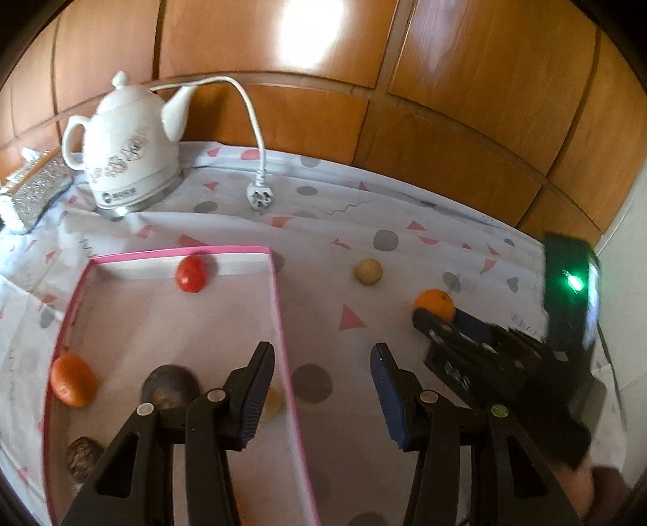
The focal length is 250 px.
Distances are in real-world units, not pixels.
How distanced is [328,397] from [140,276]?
19.5cm

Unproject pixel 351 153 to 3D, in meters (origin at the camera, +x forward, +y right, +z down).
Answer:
(0.361, 0.048, -0.208)

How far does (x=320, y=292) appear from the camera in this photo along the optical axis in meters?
0.222

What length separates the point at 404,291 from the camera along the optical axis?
0.249 m

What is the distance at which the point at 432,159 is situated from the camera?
0.350 m

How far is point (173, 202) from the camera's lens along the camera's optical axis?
0.902ft

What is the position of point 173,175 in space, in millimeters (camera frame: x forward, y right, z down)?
(290, -214, -154)

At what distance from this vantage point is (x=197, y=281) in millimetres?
184

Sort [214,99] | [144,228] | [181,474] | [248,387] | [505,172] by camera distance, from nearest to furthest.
[248,387] → [181,474] → [144,228] → [214,99] → [505,172]

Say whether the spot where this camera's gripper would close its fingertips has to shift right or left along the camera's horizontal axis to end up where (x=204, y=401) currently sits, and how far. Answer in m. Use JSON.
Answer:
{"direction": "left", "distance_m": 0.039}

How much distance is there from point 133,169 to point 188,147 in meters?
0.143

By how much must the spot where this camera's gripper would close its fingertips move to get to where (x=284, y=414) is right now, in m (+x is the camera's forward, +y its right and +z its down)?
(0.013, -0.024, 0.051)

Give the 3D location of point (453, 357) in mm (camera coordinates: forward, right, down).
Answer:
(115, 71, 40)

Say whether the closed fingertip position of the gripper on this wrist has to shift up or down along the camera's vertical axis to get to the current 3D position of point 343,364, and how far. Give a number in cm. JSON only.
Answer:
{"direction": "down", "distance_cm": 2.8}

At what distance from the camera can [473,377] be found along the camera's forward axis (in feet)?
0.331

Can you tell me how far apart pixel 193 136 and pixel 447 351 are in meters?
0.467

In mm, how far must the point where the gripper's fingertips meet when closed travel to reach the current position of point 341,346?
66

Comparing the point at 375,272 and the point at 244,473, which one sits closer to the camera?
the point at 244,473

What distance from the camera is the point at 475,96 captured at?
248 mm

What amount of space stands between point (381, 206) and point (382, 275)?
0.134 metres

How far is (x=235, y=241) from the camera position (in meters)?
0.238

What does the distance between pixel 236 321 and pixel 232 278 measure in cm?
4.3

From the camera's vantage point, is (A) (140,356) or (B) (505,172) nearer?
(A) (140,356)

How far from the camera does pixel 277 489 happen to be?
0.111m

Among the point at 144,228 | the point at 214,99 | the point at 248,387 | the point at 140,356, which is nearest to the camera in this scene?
the point at 248,387

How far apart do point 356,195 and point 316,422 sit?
11.85 inches

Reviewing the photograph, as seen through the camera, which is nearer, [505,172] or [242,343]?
[242,343]
